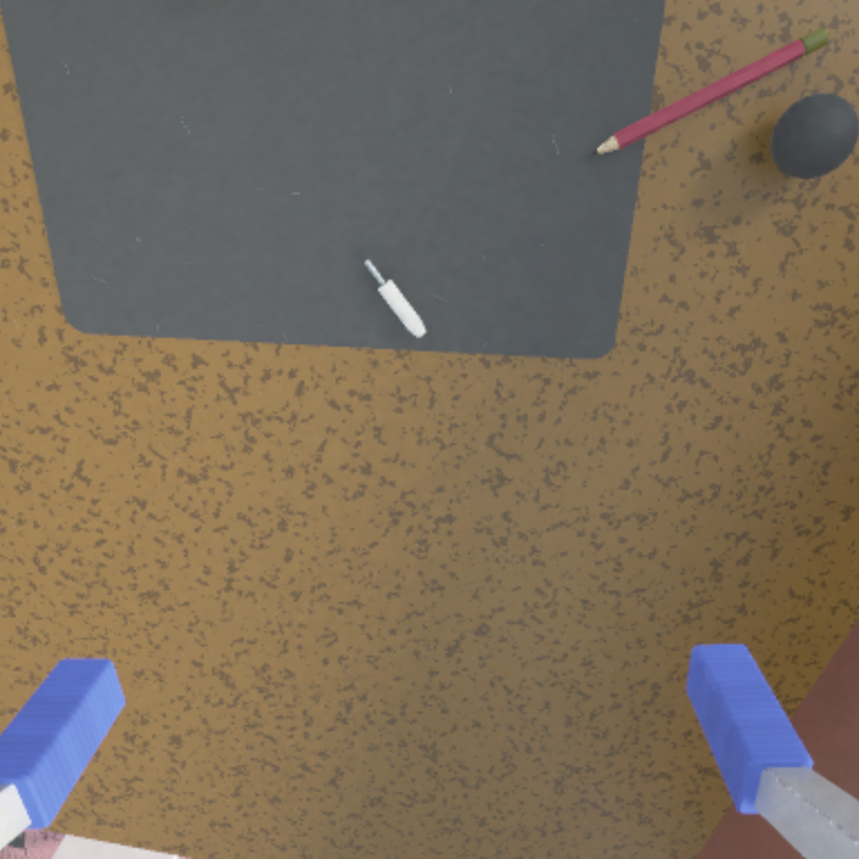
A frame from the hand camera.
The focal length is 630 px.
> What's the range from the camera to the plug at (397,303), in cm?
39.3 centimeters
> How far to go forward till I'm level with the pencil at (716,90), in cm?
29.9 centimeters
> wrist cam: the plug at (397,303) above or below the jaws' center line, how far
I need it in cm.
0.9 centimeters up
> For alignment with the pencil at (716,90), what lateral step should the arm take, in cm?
15.2 centimeters right
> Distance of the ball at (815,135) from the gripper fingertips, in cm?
34.7 centimeters
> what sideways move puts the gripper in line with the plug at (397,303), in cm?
2.9 centimeters left
